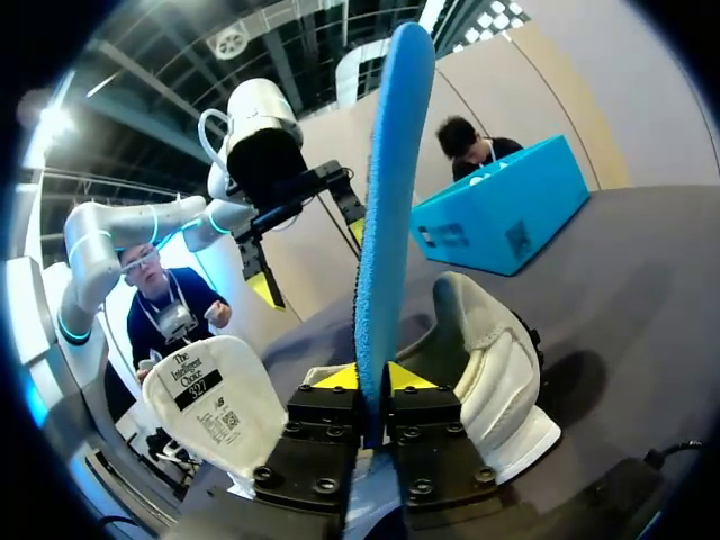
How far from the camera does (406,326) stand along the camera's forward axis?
371 millimetres

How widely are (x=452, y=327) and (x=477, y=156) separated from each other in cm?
119.0

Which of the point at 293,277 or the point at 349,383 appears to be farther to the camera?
the point at 293,277

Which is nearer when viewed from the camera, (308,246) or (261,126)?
(261,126)

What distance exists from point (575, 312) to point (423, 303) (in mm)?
268

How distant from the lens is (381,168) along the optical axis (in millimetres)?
77

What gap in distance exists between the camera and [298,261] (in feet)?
5.84

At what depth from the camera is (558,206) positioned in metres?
0.30

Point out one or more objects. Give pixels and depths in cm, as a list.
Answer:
- insole (389, 190): 7.9 cm
- shoe (495, 360): 9.8 cm

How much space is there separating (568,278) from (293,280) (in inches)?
74.32

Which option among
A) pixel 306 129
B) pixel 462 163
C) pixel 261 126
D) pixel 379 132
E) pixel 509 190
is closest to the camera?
pixel 379 132

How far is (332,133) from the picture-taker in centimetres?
151.3

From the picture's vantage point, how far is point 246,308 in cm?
181.2

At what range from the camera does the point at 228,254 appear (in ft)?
5.75

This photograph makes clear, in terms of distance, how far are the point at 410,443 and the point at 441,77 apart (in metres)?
2.23

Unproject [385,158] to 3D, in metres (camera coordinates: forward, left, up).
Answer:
(0.076, -0.003, 0.042)

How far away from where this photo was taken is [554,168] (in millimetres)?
294

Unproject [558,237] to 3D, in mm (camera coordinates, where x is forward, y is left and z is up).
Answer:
(297, -296, 63)
